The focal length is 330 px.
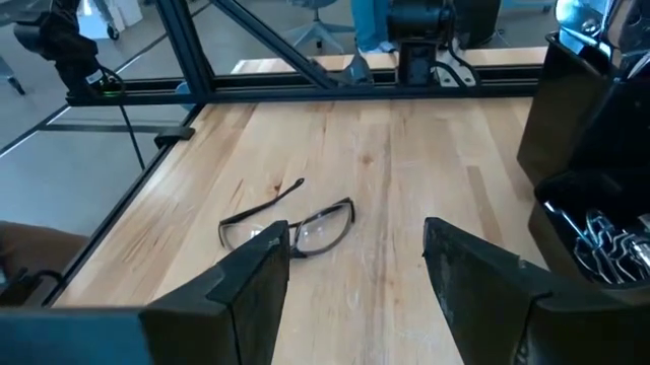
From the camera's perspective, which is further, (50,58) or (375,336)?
(50,58)

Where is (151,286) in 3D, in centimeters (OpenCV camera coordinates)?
(-16.5, 10.2, 31.4)

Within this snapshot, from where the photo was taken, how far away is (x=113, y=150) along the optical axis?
1770 millimetres

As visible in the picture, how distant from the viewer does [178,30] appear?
1.628 feet

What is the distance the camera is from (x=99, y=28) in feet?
9.95

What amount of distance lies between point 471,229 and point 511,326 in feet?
0.93

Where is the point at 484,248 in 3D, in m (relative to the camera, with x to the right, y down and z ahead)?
(0.039, 0.017, 0.080)

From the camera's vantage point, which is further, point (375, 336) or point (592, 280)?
point (375, 336)

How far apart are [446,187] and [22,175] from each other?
215.4 centimetres

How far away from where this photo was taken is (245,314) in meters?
0.06

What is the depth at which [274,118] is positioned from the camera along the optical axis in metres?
0.52

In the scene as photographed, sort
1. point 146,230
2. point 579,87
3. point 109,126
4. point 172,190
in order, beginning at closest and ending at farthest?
point 579,87
point 146,230
point 172,190
point 109,126

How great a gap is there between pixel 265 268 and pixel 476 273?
0.05m

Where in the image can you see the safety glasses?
(322, 231)

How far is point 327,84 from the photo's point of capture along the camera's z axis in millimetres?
526

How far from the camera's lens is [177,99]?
1.892 feet

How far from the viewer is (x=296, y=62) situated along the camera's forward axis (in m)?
0.51

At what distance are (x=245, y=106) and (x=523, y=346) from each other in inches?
21.49
